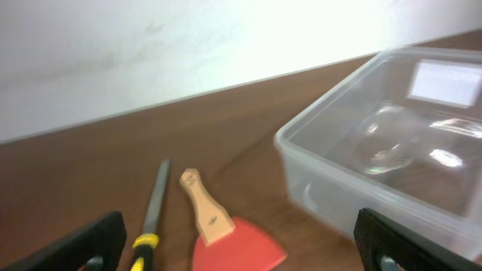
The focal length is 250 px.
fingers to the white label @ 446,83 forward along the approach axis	0.299 metres
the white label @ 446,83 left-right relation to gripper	Right
